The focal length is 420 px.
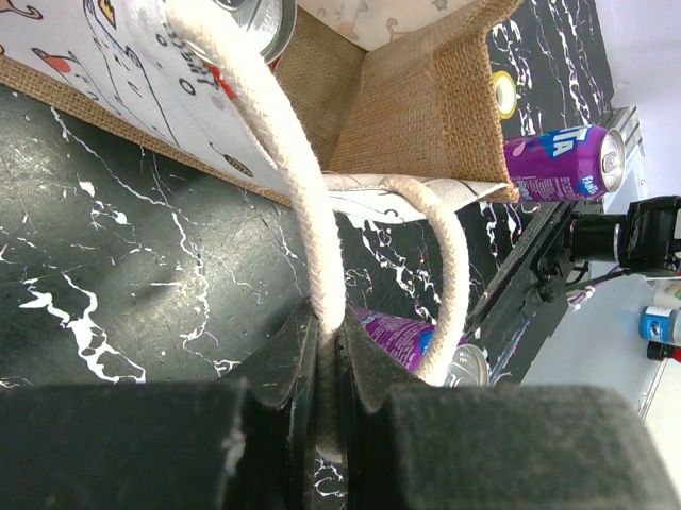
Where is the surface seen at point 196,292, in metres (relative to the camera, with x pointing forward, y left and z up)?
(0.256, 0.084, -0.022)

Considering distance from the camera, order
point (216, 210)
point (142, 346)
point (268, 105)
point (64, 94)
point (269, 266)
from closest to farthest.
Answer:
point (268, 105)
point (64, 94)
point (142, 346)
point (216, 210)
point (269, 266)

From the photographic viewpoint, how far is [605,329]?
2.208 feet

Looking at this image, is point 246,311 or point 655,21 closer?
point 246,311

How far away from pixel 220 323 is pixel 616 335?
0.71 meters

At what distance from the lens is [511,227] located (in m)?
0.47

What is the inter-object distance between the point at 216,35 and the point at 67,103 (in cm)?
16.2

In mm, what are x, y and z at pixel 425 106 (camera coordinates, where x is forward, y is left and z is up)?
(219, -49, 80)

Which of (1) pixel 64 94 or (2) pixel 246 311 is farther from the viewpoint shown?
(2) pixel 246 311

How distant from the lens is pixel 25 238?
0.663 ft

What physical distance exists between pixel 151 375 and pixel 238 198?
0.12 meters

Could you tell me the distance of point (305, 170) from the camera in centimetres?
10.5

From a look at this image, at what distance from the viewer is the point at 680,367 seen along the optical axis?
0.89m

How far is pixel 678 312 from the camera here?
29.20 inches

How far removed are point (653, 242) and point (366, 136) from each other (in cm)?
38.0

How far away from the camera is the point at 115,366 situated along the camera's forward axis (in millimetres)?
230

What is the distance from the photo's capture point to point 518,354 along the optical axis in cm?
50.0
